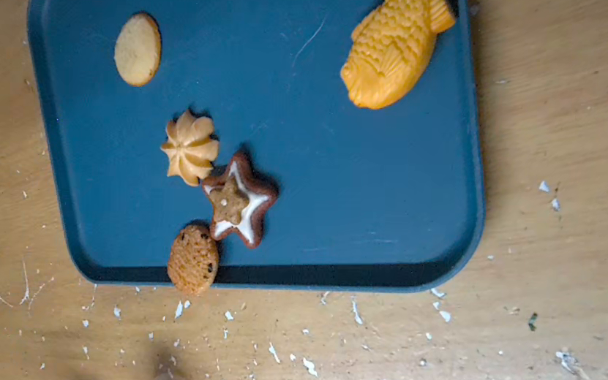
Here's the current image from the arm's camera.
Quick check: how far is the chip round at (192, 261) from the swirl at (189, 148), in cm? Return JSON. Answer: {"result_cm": 6.5}
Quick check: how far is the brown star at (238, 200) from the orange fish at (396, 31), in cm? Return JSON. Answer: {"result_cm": 10.7}
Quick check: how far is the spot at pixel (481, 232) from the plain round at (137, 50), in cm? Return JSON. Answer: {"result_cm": 22.2}
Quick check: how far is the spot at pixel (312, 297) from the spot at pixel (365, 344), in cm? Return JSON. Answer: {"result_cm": 3.6}
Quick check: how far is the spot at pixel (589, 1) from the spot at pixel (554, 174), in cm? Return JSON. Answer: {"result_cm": 5.8}
